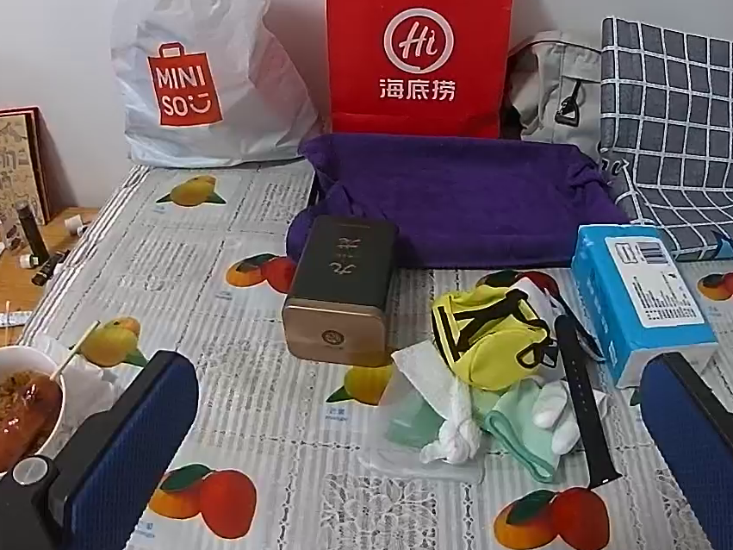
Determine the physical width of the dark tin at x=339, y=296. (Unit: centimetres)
Just about 7.7 cm.
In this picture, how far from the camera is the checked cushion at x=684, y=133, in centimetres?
About 63.1 cm from the camera.
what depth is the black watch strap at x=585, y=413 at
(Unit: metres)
The black watch strap at x=585, y=413 sits about 0.358 m away.
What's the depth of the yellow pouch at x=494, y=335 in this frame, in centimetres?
The yellow pouch at x=494, y=335 sits about 35.1 cm away.
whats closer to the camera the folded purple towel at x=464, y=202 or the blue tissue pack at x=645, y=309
Looks like the blue tissue pack.
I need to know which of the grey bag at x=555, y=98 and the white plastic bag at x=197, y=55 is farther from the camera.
That would be the grey bag.
